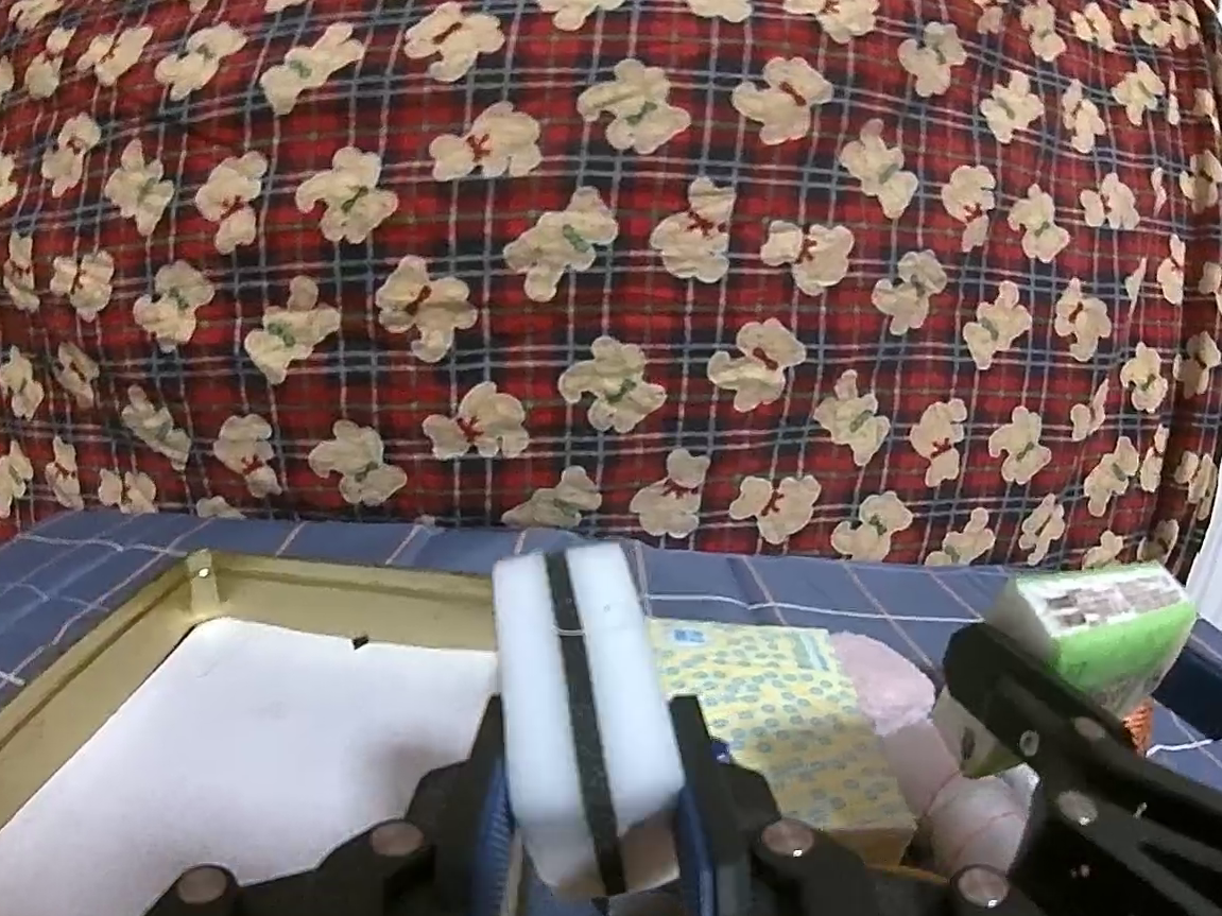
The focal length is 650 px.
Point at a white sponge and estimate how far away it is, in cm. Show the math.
Pixel: (585, 729)
Opposite edges: (506, 731), (667, 710)
Span in pixels = sqrt((667 - 506)**2 + (731 - 710)**2) = 162 px
Physical span ~ 2.6 cm
Distance = focal length * physical span / span in pixels = 650 * 2.6 / 162 = 10.4 cm
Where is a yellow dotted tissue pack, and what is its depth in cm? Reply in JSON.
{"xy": [771, 729], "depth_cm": 20.5}
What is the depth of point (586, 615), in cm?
11.7
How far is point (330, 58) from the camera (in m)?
0.34
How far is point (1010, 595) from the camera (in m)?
0.12
